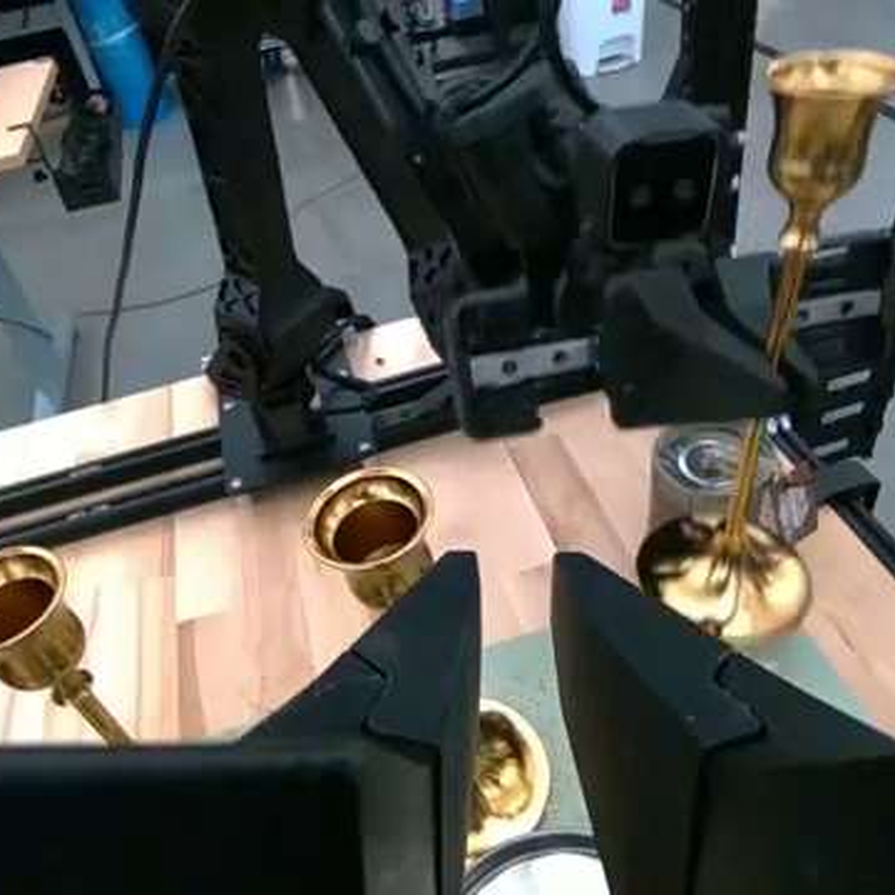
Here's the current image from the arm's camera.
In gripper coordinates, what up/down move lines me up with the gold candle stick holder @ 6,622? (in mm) It's 54mm down in the gripper's frame.
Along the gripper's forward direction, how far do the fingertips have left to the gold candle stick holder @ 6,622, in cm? Roughly 8.0cm ahead of the tips.
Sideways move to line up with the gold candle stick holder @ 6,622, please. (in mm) From here, 122mm to the left.
